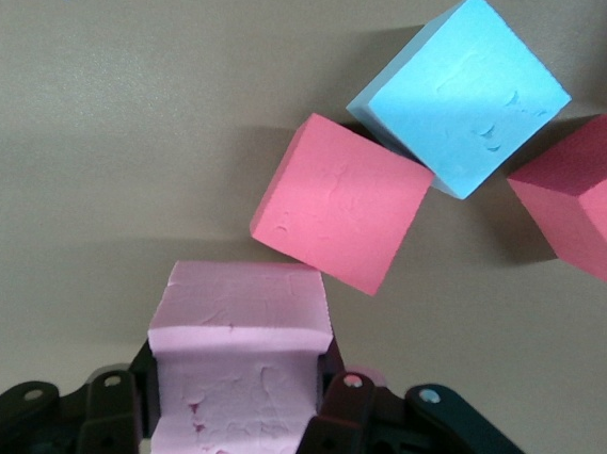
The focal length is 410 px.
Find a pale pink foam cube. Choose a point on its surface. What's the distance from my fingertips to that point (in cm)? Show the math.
Where the fingertips would meet: pixel (243, 358), depth ~ 16.4 cm
Pale pink foam cube: pixel (240, 330), depth ~ 12.9 cm
Forward = object depth - fingertip depth = 12.9 - 16.4 = -3.5 cm
Right of the fingertips ~ 0.1 cm
Down from the fingertips ~ -2.2 cm
Straight-line distance = sqrt(forward**2 + right**2 + down**2) = sqrt((-3.5)**2 + 0.1**2 + (-2.2)**2) = 4.1 cm
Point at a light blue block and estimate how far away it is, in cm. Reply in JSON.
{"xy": [465, 94], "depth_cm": 17.0}
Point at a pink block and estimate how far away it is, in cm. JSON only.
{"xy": [342, 198], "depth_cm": 18.0}
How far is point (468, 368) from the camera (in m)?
0.260
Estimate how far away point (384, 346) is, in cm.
25.9
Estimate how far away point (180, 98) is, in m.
0.232
